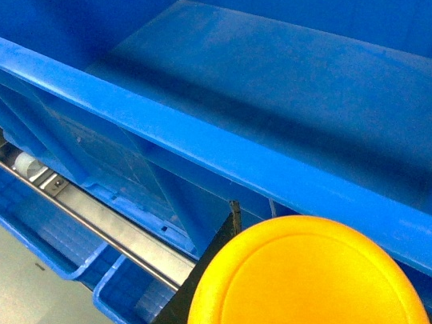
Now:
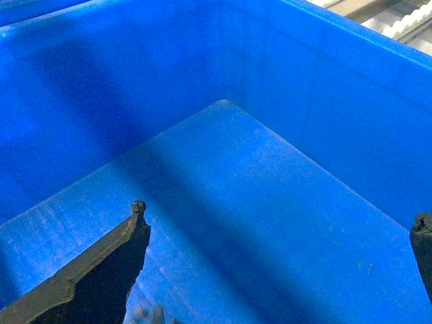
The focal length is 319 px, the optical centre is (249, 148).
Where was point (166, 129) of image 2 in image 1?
[138, 28]
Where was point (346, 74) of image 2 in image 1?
out of view
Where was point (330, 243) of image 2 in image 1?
[290, 65]
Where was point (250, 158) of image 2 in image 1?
[213, 30]
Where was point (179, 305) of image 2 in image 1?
hidden
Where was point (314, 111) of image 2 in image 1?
out of view
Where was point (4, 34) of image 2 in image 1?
out of view
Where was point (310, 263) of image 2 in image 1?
[278, 80]
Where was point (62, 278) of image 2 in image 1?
on the gripper
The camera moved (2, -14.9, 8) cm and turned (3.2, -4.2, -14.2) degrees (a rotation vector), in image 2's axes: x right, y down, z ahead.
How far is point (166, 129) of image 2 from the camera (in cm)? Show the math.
Match in image 1: (138, 28)
Lens distortion: small
With the camera's turn undone = (138, 28) rotated by (-3.2, 4.2, 14.2) degrees = (194, 30)
Disparity in y = 30 - 129 = -99 px
Pixels from centre = 30 - 148 = -118 px
Depth = (focal length · move down - pixels from centre · move ahead) / disparity = (319 · (-14.9) - (-118) · 8) / (-99) = (-4753.1 - (-944)) / (-99) = -3809.1 / (-99) = 38.5 cm
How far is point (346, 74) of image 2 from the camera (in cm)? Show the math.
Match in image 1: out of view, so can't triangulate
Depth by eye ≈ 25.9 cm
